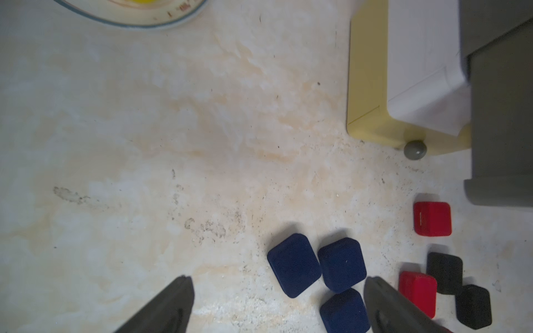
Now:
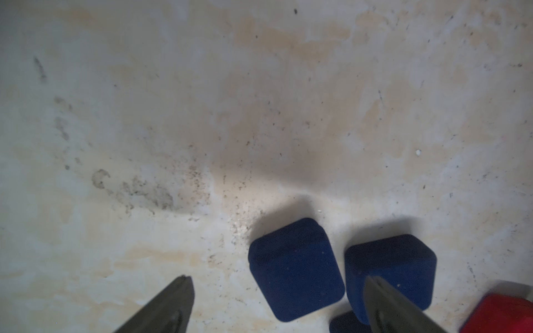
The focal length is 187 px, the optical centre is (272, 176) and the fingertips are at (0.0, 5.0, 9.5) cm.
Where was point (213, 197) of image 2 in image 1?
[247, 228]
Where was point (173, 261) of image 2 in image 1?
[222, 273]
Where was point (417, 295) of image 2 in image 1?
[358, 268]
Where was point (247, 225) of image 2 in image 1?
[264, 242]
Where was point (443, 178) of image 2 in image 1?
[352, 206]
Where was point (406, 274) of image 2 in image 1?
[348, 255]
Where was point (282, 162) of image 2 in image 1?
[279, 205]
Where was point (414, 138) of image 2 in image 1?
[334, 189]
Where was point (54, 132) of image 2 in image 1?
[171, 201]
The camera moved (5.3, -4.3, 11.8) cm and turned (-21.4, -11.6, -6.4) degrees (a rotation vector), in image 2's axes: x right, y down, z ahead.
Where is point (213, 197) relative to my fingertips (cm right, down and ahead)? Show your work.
In image 1: (247, 228)
Lens distortion: small
With the camera's turn undone = (247, 228) rotated by (21.4, 11.6, 6.4) degrees = (284, 156)
Shift in x = 284 - 213 = 71 px
Pixels from centre = 284 - 272 = 12 px
Depth = (focal length × move right - pixels from centre × move ahead) / shift = (187 × 5.3 - 12 × 11.8) / 71 = (991.1 - 141.6) / 71 = 849.5 / 71 = 12.0 cm
Right of the camera = (x - centre x) × depth / focal length = (213 - 272) × 12.0 / 187 = -3.8 cm
Down from the camera = (y - centre y) × depth / focal length = (197 - 176) × 12.0 / 187 = 1.3 cm
From the fingertips = (right, down, depth) - fingertips = (-3.8, 1.3, 12.0) - (0.0, 5.0, 9.5) = (-3.8, -3.7, 2.5) cm
Would closing now pinch that exact spot? no
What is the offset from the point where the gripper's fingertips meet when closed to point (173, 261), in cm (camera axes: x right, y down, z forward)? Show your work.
In image 1: (222, 273)
Lens distortion: small
With the camera's turn undone = (222, 273) rotated by (21.4, 11.6, 6.4) degrees = (259, 191)
Shift in x = 259 - 173 = 86 px
Pixels from centre = 259 - 272 = -13 px
Depth = (focal length × move right - pixels from centre × move ahead) / shift = (187 × 5.3 - (-13) × 11.8) / 86 = (991.1 - (-153.4)) / 86 = 1144.5 / 86 = 13.3 cm
Right of the camera ≈ -7.1 cm
Down from the camera ≈ 5.7 cm
From the fingertips = (right, down, depth) - fingertips = (-7.1, 5.7, 13.3) - (0.0, 5.0, 9.5) = (-7.1, 0.7, 3.8) cm
Would closing now pinch that exact spot? no
